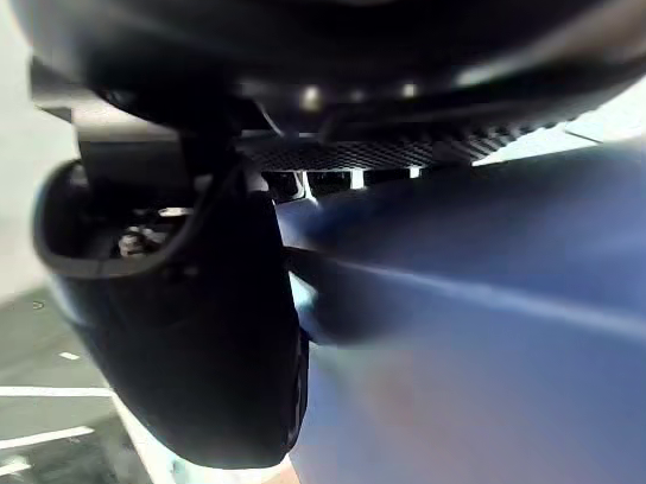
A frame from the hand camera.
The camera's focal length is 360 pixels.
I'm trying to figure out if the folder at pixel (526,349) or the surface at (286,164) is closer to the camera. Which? folder at pixel (526,349)
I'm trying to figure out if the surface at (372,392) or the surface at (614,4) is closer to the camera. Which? surface at (614,4)
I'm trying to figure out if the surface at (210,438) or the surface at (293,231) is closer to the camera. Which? surface at (210,438)
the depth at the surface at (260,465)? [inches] 3.3
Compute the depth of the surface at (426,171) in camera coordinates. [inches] 3.6
